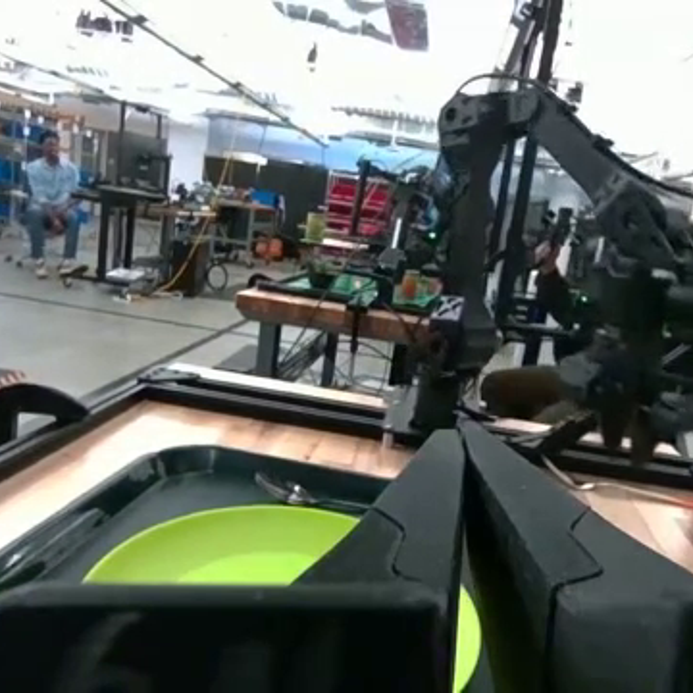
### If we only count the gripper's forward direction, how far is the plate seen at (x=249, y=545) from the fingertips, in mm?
I'd say 300 mm.

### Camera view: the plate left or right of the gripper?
For the plate, it's left.

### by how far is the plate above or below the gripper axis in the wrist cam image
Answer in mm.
247 mm down in the tool frame.

